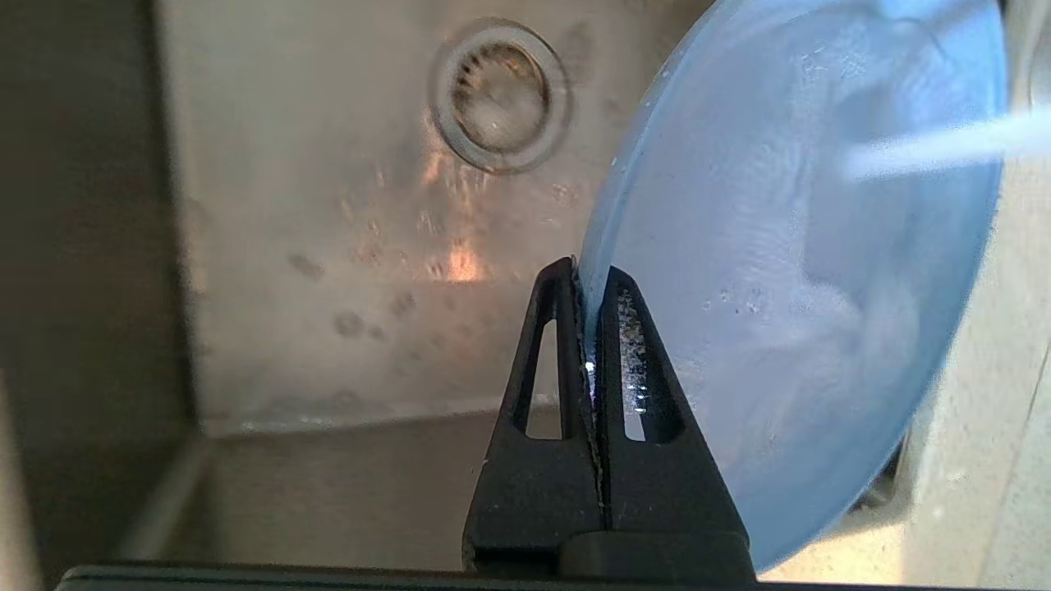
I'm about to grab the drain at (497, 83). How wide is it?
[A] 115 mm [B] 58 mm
[A]
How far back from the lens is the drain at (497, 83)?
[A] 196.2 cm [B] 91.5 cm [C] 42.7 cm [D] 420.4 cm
[C]
